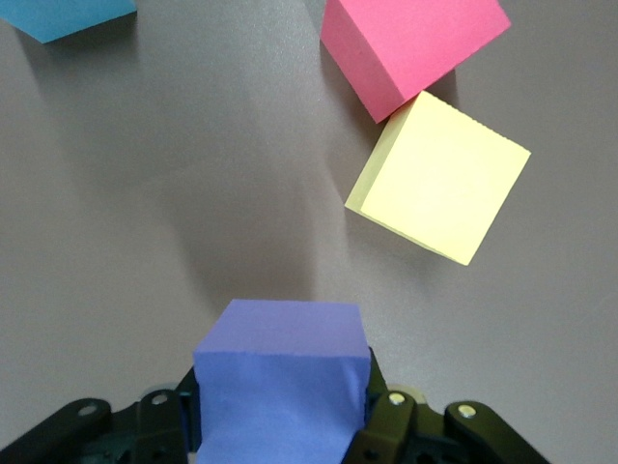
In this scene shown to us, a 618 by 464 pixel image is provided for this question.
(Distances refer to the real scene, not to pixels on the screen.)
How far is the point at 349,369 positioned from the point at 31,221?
0.718 ft

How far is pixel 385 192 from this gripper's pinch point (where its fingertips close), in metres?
0.10

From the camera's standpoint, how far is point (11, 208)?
0.23 metres

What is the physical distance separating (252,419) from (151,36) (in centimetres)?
21.4

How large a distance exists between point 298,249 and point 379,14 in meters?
0.13

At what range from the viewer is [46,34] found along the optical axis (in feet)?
0.68

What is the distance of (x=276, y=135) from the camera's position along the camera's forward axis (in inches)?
8.96

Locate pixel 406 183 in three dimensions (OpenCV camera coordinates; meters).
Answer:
(0.044, -0.025, 0.176)

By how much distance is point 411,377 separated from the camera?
25.1 centimetres

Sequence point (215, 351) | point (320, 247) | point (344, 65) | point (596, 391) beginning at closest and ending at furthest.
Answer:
point (215, 351) → point (344, 65) → point (320, 247) → point (596, 391)

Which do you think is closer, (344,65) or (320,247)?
(344,65)

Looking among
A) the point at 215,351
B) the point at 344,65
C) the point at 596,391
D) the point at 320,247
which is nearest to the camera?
the point at 215,351

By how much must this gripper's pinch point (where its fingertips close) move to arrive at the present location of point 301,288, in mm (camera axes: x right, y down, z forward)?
(4, -29, 76)

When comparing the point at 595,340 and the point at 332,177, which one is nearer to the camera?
the point at 332,177

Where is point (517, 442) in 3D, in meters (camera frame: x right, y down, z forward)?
(0.052, 0.052, 0.094)

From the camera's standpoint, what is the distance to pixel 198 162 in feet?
0.75

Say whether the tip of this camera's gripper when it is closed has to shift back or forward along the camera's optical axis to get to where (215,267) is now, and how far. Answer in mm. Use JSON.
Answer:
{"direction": "forward", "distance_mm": 71}

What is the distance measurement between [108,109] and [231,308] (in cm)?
14.9

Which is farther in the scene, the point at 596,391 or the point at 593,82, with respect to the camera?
the point at 596,391

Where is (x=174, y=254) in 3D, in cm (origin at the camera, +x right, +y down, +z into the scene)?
(-8.6, 1.2, 23.3)

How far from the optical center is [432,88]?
9.00 inches

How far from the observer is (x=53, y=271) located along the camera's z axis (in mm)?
231

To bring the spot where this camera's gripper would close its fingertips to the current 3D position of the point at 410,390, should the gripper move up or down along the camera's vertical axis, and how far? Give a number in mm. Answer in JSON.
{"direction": "down", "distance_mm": 32}

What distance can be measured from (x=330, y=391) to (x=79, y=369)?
20.0cm

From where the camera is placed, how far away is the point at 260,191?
23.1 centimetres

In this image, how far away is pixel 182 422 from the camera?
0.10 m

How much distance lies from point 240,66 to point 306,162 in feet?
0.23
